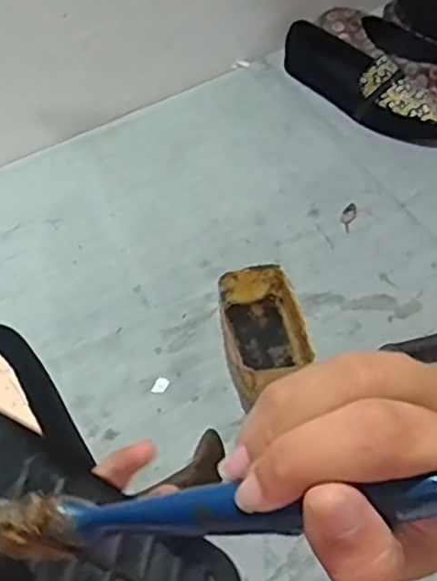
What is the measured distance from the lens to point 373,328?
69.3 centimetres

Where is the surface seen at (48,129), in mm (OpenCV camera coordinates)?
(-216, -204, 824)

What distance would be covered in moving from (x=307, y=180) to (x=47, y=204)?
318mm

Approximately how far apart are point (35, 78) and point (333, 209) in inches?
15.00

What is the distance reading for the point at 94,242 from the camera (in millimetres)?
766

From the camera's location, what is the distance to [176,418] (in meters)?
0.64

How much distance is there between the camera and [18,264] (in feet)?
2.45

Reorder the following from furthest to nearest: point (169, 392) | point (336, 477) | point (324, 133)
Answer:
point (324, 133) → point (169, 392) → point (336, 477)

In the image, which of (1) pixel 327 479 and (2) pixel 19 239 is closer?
(1) pixel 327 479

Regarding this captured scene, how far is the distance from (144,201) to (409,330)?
33.5 cm

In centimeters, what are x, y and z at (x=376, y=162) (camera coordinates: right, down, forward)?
(19.1, -15.6, 82.4)

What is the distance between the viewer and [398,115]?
2.691ft

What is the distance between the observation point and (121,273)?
0.74m

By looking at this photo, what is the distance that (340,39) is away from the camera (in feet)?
2.95

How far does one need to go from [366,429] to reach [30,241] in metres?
0.67

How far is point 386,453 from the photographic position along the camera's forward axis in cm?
15.4

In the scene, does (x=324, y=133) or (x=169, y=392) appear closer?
(x=169, y=392)

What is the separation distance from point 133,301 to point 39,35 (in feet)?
1.04

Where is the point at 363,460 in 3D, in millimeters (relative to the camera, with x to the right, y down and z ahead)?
(33, 39, 154)

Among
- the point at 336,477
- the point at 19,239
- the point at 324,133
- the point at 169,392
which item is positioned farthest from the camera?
the point at 324,133

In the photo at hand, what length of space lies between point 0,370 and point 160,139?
486 mm

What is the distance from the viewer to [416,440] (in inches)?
6.13

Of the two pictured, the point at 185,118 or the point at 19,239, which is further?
the point at 185,118
